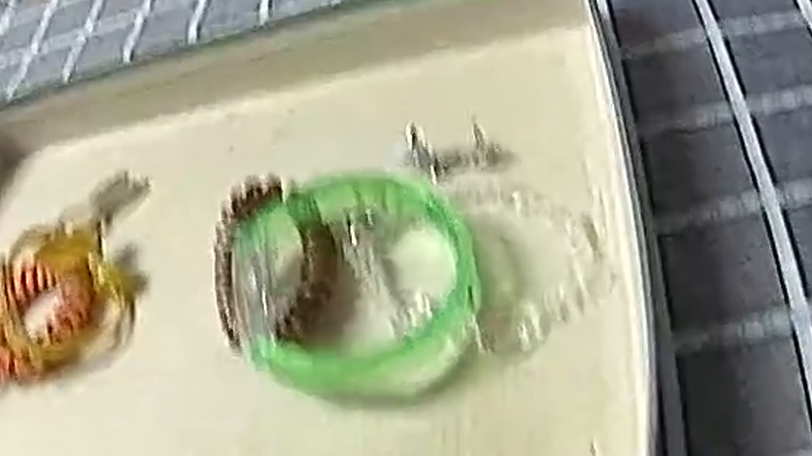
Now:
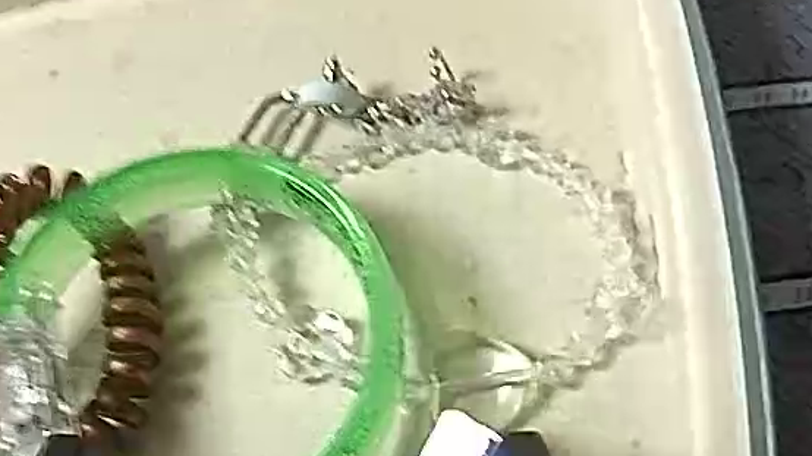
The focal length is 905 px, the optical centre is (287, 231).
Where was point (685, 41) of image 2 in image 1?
[606, 88]
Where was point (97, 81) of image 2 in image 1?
[260, 150]
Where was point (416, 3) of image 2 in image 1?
[463, 95]
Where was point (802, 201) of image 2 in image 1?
[689, 177]
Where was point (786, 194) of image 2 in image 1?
[680, 174]
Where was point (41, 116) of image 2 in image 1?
[223, 173]
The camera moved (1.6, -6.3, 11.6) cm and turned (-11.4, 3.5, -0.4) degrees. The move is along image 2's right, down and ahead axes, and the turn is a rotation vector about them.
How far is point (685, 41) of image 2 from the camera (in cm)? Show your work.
In image 1: (606, 88)
Lens distortion: too large to triangulate
Depth ~ 13.6 cm
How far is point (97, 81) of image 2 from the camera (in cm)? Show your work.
In image 1: (260, 150)
Lens distortion: small
With the camera's turn undone = (260, 150) rotated by (11.4, -3.5, 0.4) degrees = (203, -38)
Disparity in y = -38 - 81 = -119 px
Pixels from centre = -38 - 231 = -269 px
Depth = (focal length * move down - pixels from centre * move ahead) / disparity = (905 * (-6.3) - (-269) * 11.6) / (-119) = (-5701.5 - (-3120.4)) / (-119) = -2581.1 / (-119) = 21.7 cm
